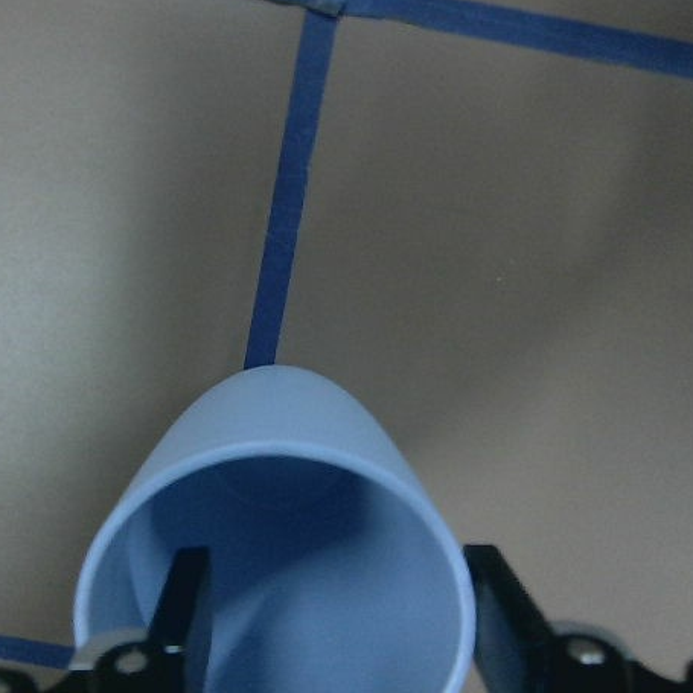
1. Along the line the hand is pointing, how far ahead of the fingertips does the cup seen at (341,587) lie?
Roughly 35 millimetres.
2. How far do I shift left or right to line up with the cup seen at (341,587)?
Roughly 5 millimetres right.
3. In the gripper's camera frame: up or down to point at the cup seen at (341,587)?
Direction: down.
